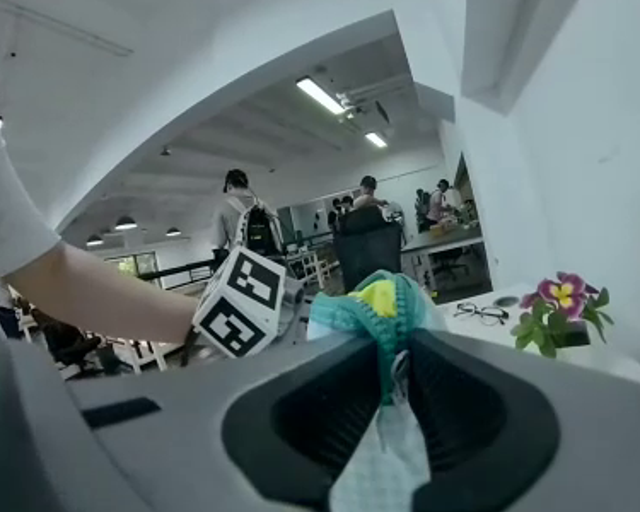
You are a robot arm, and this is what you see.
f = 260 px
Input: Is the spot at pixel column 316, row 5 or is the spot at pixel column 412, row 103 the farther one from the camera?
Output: The spot at pixel column 412, row 103.
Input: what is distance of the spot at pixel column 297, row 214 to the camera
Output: 5.32m.
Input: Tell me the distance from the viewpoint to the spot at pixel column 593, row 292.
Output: 0.20m.
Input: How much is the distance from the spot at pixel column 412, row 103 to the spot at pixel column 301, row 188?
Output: 2.86m.
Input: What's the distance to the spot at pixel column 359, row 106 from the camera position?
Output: 3.50m.
